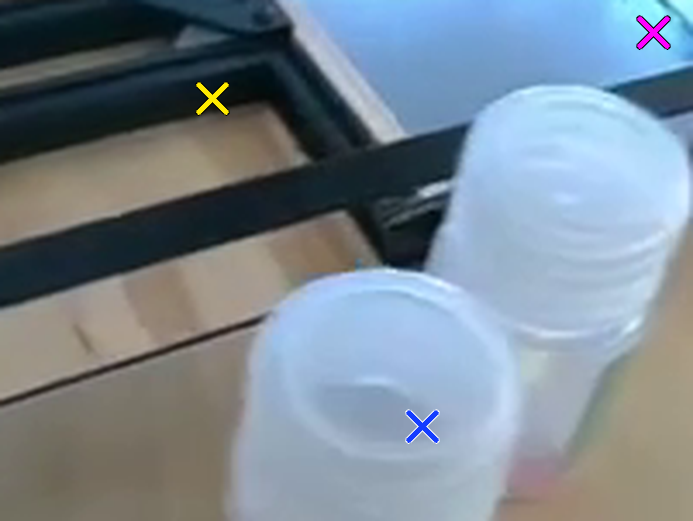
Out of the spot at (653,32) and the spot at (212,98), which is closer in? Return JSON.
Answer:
{"result": "spot at (212,98)"}
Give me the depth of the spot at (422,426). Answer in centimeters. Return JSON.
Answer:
{"result_cm": 11.7}
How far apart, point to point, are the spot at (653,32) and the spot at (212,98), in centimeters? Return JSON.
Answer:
{"result_cm": 181.8}
